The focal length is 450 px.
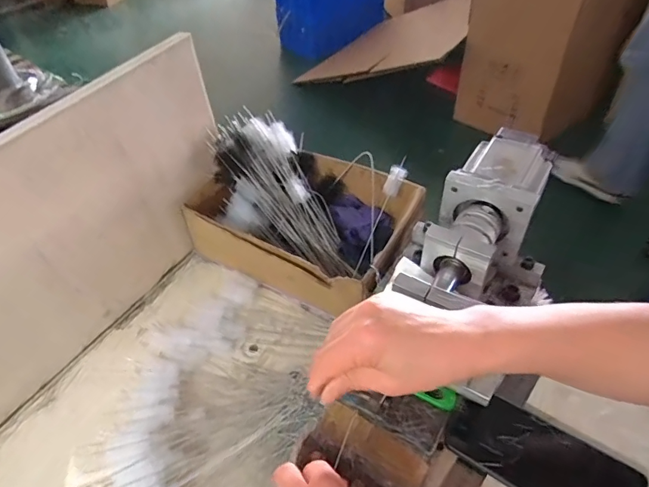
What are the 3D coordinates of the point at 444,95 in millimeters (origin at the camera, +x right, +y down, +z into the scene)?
(678, -846, 2605)

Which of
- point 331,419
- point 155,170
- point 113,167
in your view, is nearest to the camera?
point 331,419

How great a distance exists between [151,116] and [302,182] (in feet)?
0.685

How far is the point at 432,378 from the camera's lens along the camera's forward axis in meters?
0.305

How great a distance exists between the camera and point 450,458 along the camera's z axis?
45.1 cm

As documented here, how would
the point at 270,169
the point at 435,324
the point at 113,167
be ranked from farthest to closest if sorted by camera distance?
the point at 270,169 → the point at 113,167 → the point at 435,324

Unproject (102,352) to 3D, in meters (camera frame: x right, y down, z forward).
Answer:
(-0.281, 0.138, 0.552)

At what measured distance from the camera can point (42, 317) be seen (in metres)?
0.500

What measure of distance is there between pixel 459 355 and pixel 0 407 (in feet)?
1.665

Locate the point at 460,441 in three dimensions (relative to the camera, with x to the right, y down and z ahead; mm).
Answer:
(133, 194, 450)

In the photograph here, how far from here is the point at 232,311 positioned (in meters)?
0.574

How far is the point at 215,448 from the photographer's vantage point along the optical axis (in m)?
0.453

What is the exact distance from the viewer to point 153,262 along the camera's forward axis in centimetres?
60.2

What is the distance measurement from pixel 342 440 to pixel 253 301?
0.738 feet

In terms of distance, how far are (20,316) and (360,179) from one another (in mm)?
458

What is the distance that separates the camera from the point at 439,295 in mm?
373

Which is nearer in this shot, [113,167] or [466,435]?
[466,435]

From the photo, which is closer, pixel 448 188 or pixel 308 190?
pixel 448 188

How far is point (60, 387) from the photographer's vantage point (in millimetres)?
523

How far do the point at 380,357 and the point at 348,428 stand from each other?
0.161 m

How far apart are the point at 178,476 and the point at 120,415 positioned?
0.094 meters

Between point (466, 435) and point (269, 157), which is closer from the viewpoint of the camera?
point (466, 435)

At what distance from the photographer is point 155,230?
1.921 ft
